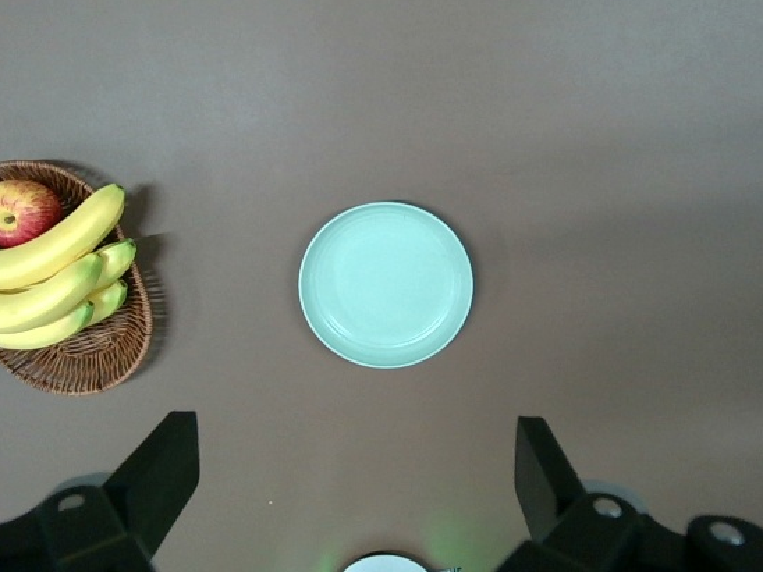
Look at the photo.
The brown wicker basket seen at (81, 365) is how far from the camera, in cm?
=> 64.6 cm.
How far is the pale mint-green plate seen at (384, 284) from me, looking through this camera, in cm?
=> 63.7 cm.
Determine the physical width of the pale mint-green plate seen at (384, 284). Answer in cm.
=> 20.2 cm.
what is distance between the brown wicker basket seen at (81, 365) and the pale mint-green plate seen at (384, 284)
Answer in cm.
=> 37.9 cm.
